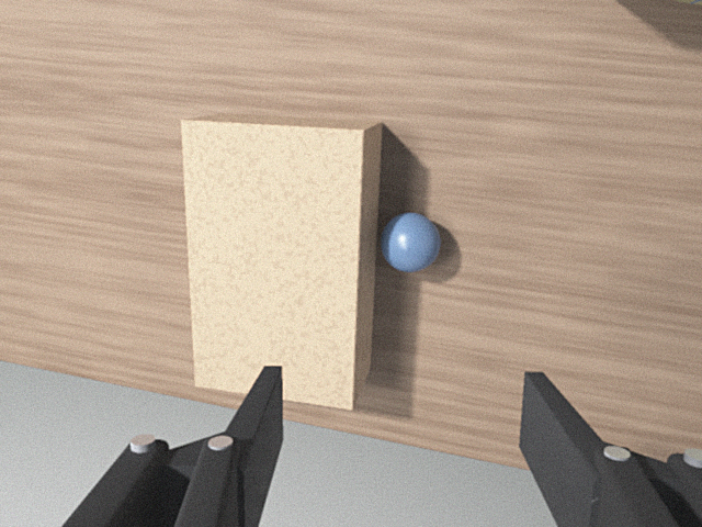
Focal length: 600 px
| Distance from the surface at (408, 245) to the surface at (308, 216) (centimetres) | 6.7 cm |
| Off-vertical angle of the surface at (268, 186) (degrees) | 90° |
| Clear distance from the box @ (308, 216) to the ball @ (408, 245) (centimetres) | 0.7 cm |
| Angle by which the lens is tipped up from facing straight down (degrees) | 22° |
